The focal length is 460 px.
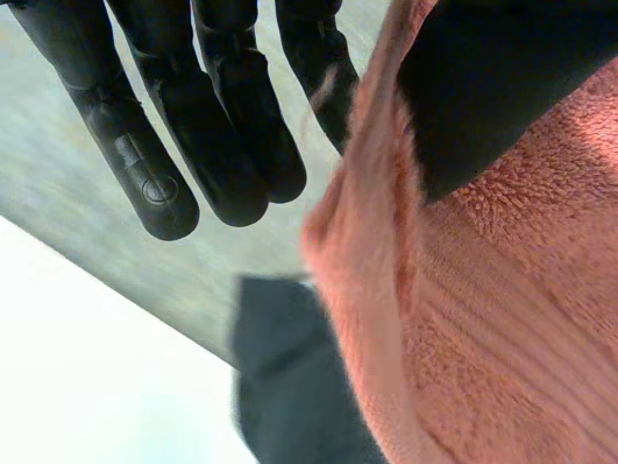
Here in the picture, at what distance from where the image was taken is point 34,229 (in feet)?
2.289

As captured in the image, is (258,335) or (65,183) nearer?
(258,335)

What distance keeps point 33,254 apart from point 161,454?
35.9 centimetres

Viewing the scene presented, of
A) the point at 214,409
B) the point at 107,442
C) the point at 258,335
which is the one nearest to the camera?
the point at 258,335

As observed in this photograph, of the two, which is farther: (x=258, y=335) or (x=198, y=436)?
(x=198, y=436)

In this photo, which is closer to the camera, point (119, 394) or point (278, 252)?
point (119, 394)

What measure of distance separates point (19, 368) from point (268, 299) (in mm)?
367

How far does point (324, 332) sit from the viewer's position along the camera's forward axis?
1.608ft

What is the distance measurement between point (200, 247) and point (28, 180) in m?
0.283

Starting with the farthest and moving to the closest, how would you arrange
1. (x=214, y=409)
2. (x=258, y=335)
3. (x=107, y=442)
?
(x=214, y=409) → (x=107, y=442) → (x=258, y=335)

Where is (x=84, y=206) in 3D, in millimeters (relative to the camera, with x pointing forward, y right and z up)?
(707, -356, 40)

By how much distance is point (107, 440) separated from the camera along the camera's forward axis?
0.616m

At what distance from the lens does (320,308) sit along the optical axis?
52.2cm

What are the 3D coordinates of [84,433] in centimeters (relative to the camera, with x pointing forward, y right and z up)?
(61.0, -30.8, -27.5)

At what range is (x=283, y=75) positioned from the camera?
70.8 centimetres

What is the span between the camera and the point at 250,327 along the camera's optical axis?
543 mm

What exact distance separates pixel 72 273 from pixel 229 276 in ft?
0.825

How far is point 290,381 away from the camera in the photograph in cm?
43.4

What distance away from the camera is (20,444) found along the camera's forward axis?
56.8 centimetres

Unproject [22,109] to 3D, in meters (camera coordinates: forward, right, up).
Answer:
(0.655, -0.425, 0.183)

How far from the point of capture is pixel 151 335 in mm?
734

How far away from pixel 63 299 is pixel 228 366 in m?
0.294

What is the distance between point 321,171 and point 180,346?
374 millimetres
